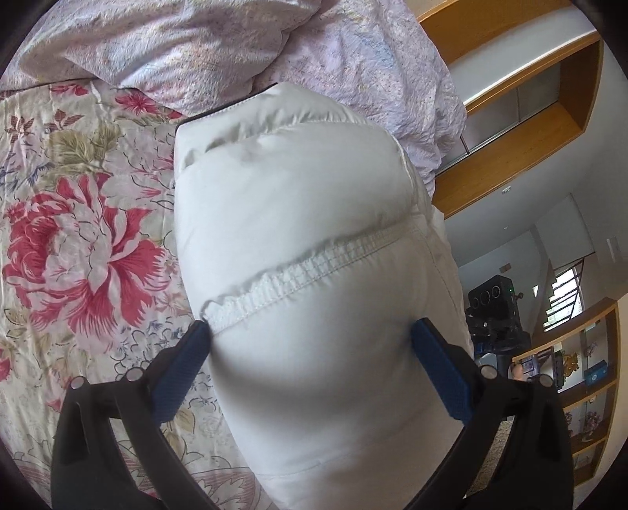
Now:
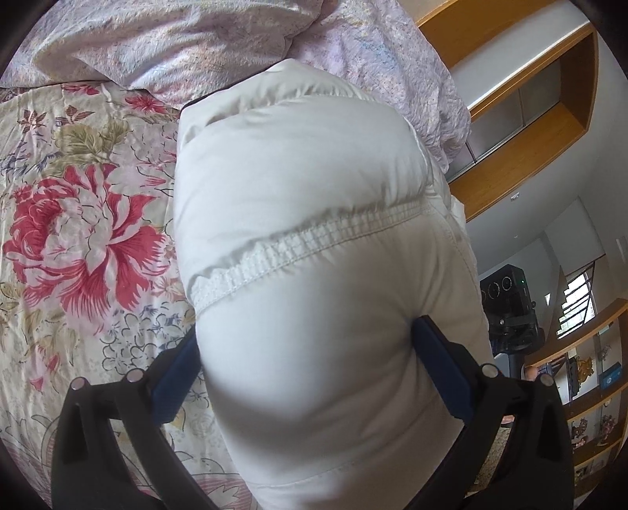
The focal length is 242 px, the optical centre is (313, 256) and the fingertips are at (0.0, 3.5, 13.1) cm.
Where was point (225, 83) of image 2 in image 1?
[219, 82]
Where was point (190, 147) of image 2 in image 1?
[190, 172]
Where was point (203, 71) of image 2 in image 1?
[196, 69]
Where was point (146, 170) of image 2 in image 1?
[141, 180]
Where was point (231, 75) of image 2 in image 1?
[225, 73]
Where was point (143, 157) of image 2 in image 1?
[136, 165]
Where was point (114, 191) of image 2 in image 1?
[109, 204]
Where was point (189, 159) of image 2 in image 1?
[190, 186]
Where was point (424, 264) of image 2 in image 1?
[413, 278]
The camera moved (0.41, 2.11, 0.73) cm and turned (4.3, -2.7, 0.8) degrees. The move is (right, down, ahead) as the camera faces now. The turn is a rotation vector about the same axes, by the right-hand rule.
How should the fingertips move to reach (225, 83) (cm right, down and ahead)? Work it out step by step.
Same point in image 1: (219, 82)
Lens distortion: too large to triangulate
Estimated depth ≈ 19.2 cm
Right of the camera ≈ -9.1 cm
Down from the camera ≈ -18.0 cm
Offset = (right, down, depth) - fingertips = (-9.1, -18.0, 19.2) - (0.0, 3.5, 13.1) = (-9.1, -21.5, 6.1) cm
Between the fingers? no
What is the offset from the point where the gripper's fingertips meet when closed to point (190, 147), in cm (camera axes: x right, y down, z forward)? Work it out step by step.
Same point in image 1: (190, 172)
Lens distortion: too large to triangulate
Estimated depth ≈ 11.3 cm
Right of the camera ≈ -6.9 cm
Down from the camera ≈ -6.1 cm
Offset = (right, down, depth) - fingertips = (-6.9, -6.1, 11.3) - (0.0, 3.5, 13.1) = (-6.9, -9.6, -1.8) cm
Between the fingers? no
